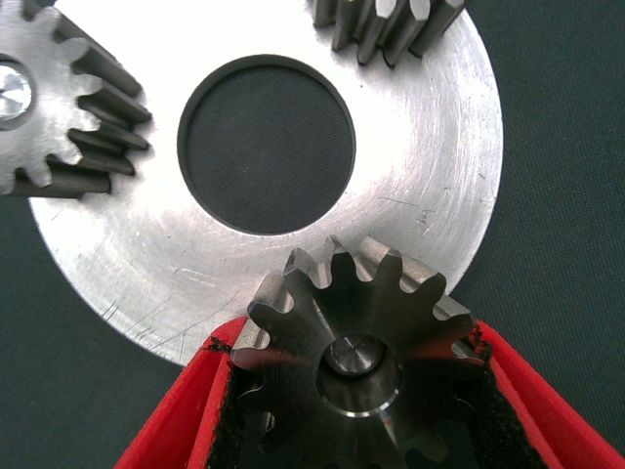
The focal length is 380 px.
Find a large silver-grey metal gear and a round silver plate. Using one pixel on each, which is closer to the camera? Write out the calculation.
Large silver-grey metal gear: pixel (356, 346), depth ≈ 7.9 cm
Round silver plate: pixel (163, 271), depth ≈ 10.8 cm
Comparison: 7.9 < 10.8
Closer to the camera: large silver-grey metal gear
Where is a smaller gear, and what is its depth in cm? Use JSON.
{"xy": [397, 26], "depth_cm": 9.1}
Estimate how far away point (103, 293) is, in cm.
10.8
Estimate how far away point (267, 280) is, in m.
0.091
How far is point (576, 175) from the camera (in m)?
0.120
